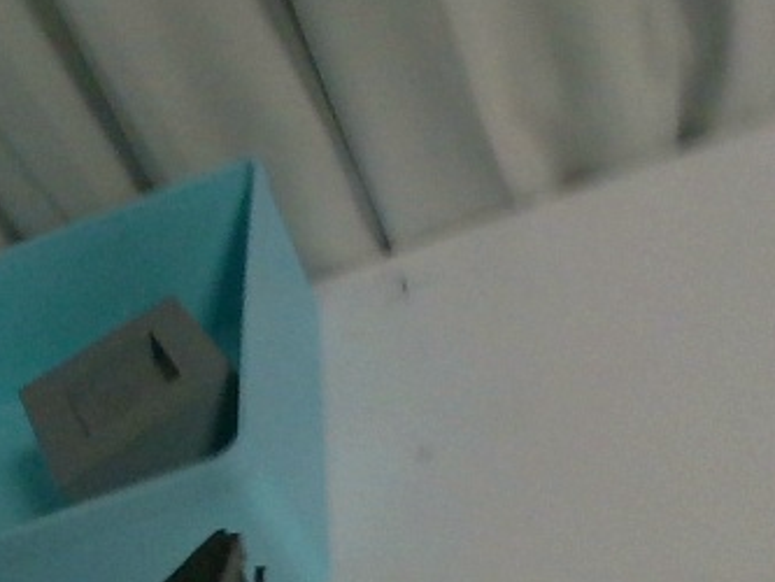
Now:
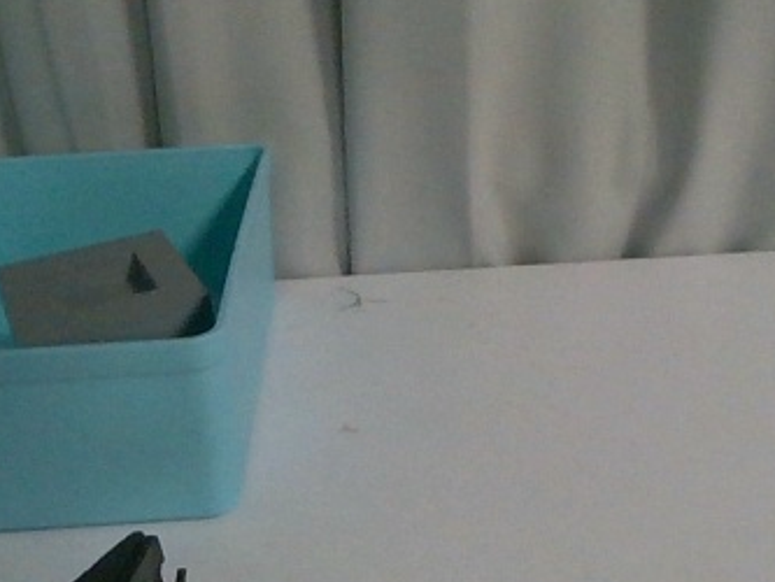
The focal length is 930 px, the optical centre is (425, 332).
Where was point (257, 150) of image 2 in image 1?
[246, 165]
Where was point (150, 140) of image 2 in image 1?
[138, 184]
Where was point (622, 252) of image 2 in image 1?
[677, 135]
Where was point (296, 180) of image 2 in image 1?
[301, 176]
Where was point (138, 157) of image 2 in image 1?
[129, 212]
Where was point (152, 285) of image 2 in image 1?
[176, 370]
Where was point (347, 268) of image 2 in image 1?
[385, 243]
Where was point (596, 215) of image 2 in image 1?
[636, 111]
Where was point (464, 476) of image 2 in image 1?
[556, 482]
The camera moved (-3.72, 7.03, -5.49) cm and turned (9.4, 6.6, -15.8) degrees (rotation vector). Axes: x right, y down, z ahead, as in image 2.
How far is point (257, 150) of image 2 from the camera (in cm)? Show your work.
Match in image 1: (246, 165)
Lens distortion: small
Corrected for the turn = (246, 165) rotated by (-9.4, -6.6, 15.8) degrees = (170, 258)
Shift in y = 258 − 150 = 108 px
Pixels from centre = 258 − 332 = -74 px
Depth = (focal length × move down − pixels from centre × move ahead) ÷ shift = (930 × 7.03 − (-74) × (-5.49)) ÷ 108 = (6537.9 − 406.26) ÷ 108 = 6131.64 ÷ 108 = 56.8 cm
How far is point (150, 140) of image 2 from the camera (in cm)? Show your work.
Match in image 1: (138, 184)
Lens distortion: small
Corrected for the turn = (138, 184) rotated by (-9.4, -6.6, 15.8) degrees = (56, 245)
Shift in y = 245 − 140 = 105 px
Pixels from centre = 245 − 332 = -87 px
Depth = (focal length × move down − pixels from centre × move ahead) ÷ shift = (930 × 7.03 − (-87) × (-5.49)) ÷ 105 = (6537.9 − 477.63) ÷ 105 = 6060.27 ÷ 105 = 57.7 cm
